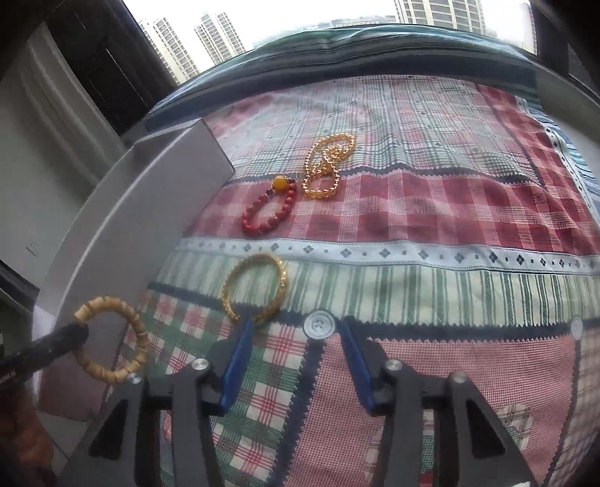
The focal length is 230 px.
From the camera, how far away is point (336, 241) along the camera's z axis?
0.637ft

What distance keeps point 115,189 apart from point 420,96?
641 mm

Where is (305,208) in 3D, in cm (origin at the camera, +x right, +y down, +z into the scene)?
(0.9, -5.0, 22.6)

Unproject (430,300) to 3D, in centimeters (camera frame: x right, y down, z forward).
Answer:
(9.5, 2.9, 14.1)

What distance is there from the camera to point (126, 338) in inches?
8.66

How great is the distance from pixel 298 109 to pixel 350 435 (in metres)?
0.461

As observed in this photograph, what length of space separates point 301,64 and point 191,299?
0.512 meters

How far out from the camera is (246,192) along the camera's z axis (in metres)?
0.270

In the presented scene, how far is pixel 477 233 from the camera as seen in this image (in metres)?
0.150

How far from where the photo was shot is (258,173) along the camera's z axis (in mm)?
284

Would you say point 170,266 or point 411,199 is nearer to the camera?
point 411,199

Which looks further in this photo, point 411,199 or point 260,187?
point 260,187

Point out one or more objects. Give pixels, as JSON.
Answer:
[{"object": "red bead bracelet", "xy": [268, 212]}, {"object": "gold bangle", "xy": [257, 287]}, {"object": "gold bead chain", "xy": [326, 165]}]

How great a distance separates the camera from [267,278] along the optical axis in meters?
0.196

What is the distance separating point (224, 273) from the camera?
0.715 feet

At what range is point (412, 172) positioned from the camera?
202 millimetres

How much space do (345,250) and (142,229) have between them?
22.4cm

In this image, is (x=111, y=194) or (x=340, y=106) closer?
(x=340, y=106)
